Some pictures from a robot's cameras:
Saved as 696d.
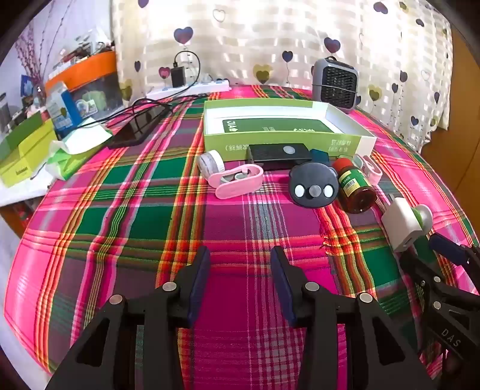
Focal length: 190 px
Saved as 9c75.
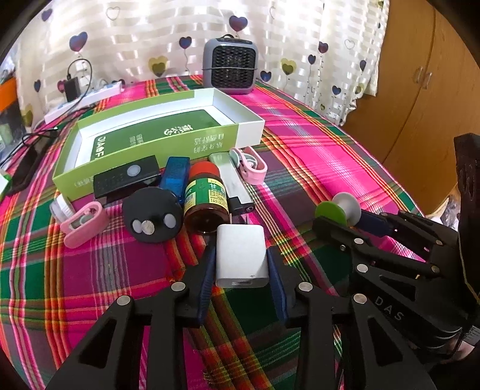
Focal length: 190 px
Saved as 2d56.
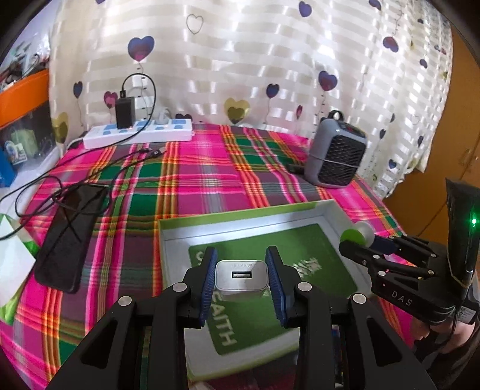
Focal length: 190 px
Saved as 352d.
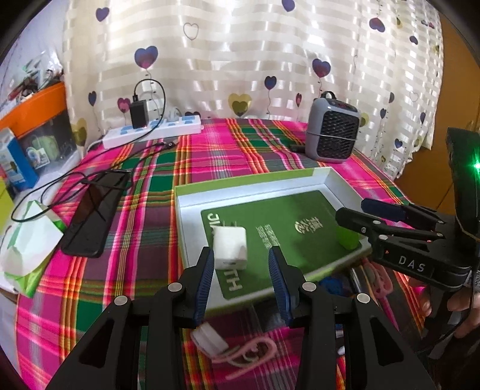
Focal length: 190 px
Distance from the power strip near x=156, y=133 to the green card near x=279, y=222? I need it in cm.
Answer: 34.0 cm.
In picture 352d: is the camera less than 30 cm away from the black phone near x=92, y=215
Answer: Yep.
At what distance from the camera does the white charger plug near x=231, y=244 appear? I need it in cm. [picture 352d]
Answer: 17.2 cm.
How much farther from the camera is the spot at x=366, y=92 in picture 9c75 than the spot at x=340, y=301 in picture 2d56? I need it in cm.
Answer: 59.1 cm.
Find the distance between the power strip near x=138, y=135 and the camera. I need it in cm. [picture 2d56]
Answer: 31.8 cm.
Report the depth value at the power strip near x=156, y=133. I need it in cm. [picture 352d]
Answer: 37.4 cm.
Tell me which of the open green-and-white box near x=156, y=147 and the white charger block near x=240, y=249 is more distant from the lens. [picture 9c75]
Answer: The open green-and-white box.
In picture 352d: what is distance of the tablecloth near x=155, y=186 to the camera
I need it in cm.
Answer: 25.7 cm.
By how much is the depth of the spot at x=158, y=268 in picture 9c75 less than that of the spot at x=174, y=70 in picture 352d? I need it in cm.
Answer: 24.6 cm.
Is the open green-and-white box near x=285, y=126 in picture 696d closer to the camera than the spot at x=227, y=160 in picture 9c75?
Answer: Nope.
